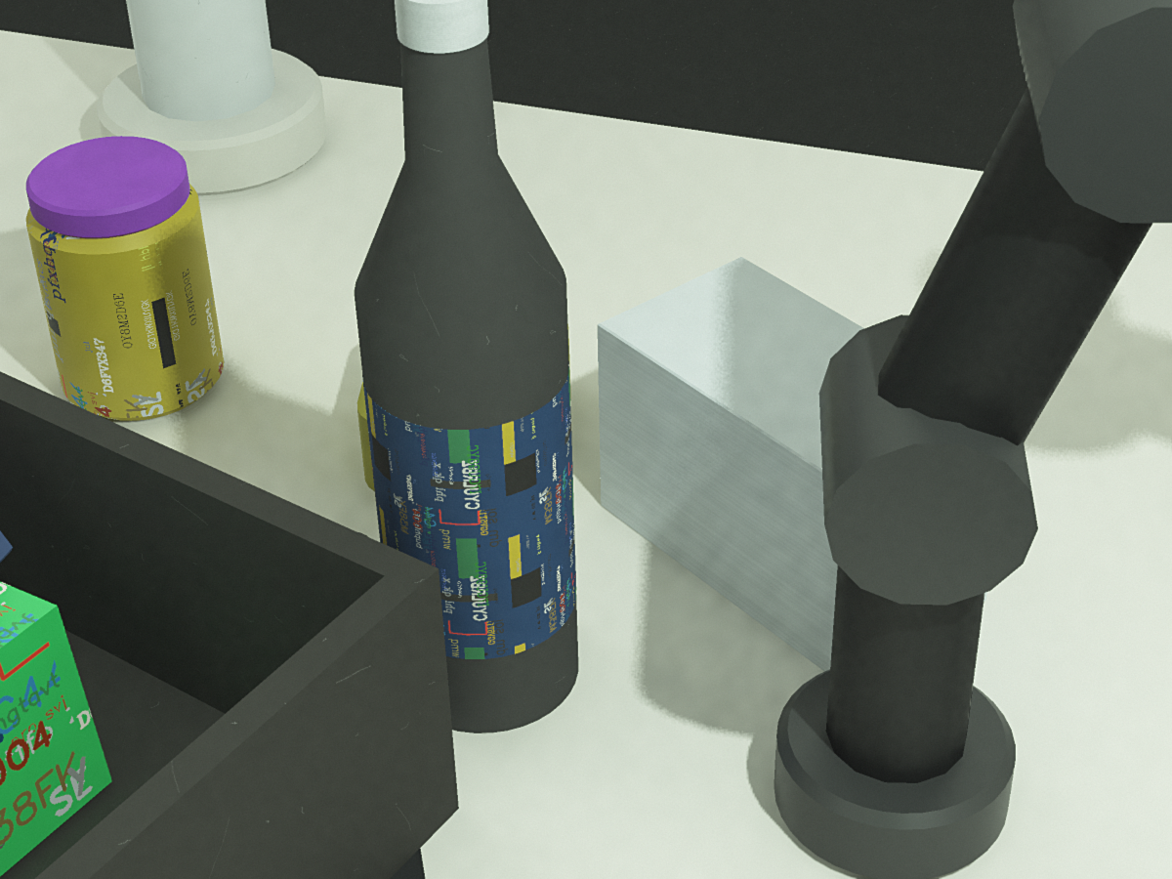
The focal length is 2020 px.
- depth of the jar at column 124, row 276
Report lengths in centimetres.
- ~92.3 centimetres.
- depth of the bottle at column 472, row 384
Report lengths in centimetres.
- ~70.2 centimetres.
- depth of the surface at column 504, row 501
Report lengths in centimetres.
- ~73.6 centimetres.
